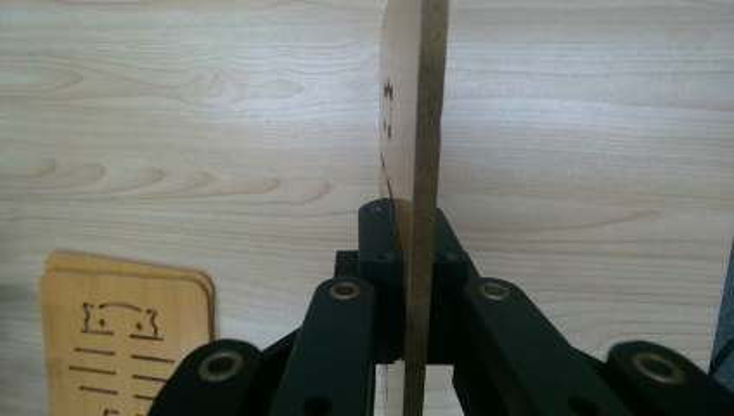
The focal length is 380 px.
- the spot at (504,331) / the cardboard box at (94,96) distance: No cardboard box in this image.
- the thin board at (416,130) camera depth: 6.3 cm.
